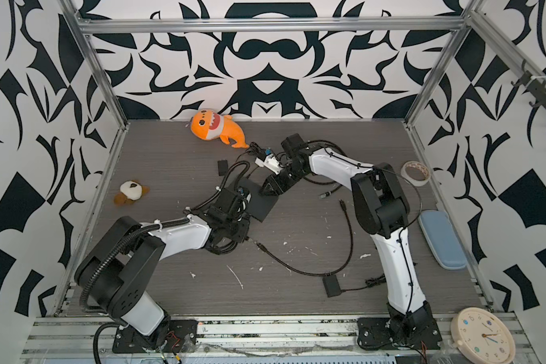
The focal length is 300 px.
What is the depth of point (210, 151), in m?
1.142
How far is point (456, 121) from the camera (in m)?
1.015
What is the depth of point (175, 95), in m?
1.189
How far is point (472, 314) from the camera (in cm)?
76.2
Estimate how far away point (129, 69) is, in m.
1.109
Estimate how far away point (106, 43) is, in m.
1.016
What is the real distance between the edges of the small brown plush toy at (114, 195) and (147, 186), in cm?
10.6
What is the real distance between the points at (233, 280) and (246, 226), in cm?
15.8
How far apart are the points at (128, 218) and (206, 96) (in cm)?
75.3
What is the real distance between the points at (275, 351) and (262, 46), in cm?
89.2
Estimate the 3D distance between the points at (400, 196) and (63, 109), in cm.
94.4
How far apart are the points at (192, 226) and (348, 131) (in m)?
0.861
